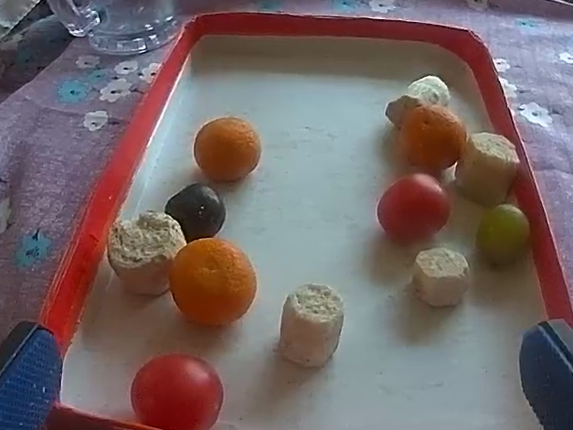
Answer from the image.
In a top-to-bottom list of what's in the photo, would the red tomato at [173, 391] be placed ahead of the orange at [214, 283]?
no
If this image were displayed normally, would the red tomato at [173, 391] show up on the right or left half?
left
Reading the image line by line, starting at the top like a page of text, which of the red tomato at [173, 391] or the orange at [214, 283] comes later?
the red tomato
